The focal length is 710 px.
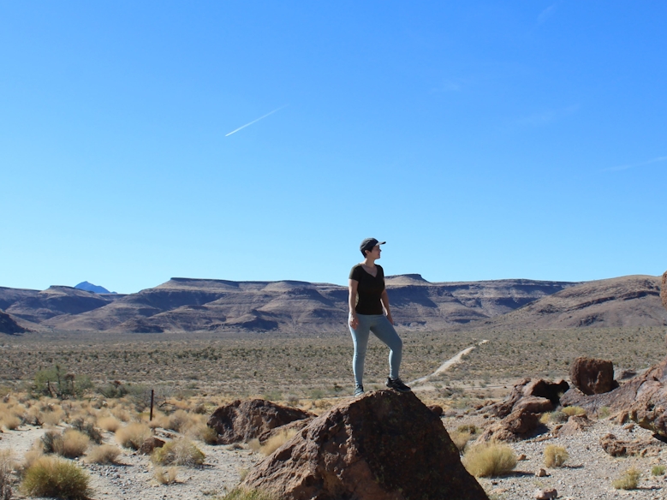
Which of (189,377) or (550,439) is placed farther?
(189,377)

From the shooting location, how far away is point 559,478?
11.4m

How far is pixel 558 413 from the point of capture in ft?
56.4

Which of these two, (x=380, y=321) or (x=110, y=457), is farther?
(x=110, y=457)

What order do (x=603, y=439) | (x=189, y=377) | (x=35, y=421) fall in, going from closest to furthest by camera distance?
(x=603, y=439)
(x=35, y=421)
(x=189, y=377)

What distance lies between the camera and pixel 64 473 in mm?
11656

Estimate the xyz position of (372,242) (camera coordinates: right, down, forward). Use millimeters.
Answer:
(450, -84, 7992)

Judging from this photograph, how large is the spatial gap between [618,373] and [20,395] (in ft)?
80.6

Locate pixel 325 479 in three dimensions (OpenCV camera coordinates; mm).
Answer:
(-77, 2440, 7634)

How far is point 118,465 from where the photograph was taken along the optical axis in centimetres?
1530

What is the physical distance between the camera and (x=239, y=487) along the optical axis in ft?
27.1

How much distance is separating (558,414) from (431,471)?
1031cm

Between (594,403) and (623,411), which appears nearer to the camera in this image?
(623,411)

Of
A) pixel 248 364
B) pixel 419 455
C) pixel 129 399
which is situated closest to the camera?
pixel 419 455

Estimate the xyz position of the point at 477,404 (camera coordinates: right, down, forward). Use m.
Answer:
(5.40, 5.77, 26.48)

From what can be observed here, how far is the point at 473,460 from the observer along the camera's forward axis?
12.5 m

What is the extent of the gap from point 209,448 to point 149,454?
1761 millimetres

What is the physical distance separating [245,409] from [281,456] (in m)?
11.2

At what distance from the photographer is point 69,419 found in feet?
72.6

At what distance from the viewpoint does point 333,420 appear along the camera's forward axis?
794 cm

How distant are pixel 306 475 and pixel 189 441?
10053 mm

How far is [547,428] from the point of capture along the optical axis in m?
16.5

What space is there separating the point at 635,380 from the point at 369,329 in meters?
10.3
